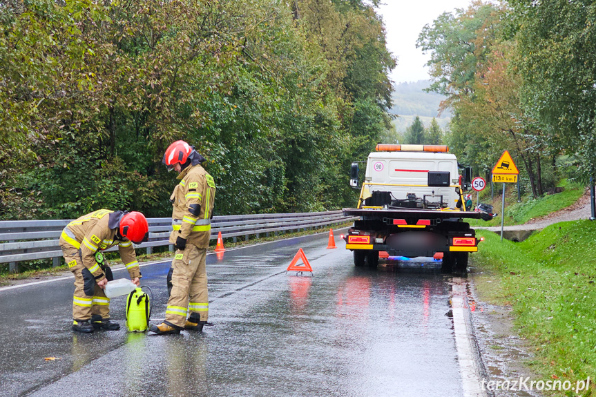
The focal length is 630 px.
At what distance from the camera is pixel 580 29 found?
16.6 m

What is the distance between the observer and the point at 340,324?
737cm

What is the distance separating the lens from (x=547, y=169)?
158ft

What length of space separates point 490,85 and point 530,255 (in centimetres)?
2681

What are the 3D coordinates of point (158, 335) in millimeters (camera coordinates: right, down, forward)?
(-1478, 1448, 6645)

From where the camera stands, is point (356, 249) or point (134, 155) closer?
point (356, 249)

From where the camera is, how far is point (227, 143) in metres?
22.8

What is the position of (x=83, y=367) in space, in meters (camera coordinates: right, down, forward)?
(-1.79, 1.42, 5.25)

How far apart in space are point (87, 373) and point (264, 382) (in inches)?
56.9

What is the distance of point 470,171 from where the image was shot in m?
14.9

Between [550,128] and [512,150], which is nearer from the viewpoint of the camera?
[550,128]

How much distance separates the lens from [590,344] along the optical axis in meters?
5.84

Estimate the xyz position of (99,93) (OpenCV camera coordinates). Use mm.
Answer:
(-5337, -2827, 16891)

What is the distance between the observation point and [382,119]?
184ft

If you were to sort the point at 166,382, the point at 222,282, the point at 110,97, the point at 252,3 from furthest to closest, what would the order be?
the point at 252,3
the point at 110,97
the point at 222,282
the point at 166,382

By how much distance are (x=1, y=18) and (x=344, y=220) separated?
3622cm

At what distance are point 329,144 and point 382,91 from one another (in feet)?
63.7

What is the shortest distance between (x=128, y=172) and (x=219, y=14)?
6.01 meters

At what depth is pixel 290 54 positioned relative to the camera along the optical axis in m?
32.7

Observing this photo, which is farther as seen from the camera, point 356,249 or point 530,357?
point 356,249

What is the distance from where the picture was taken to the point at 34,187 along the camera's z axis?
1856 cm

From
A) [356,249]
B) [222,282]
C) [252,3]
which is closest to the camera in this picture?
[222,282]

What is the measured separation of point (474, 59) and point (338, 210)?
23355mm
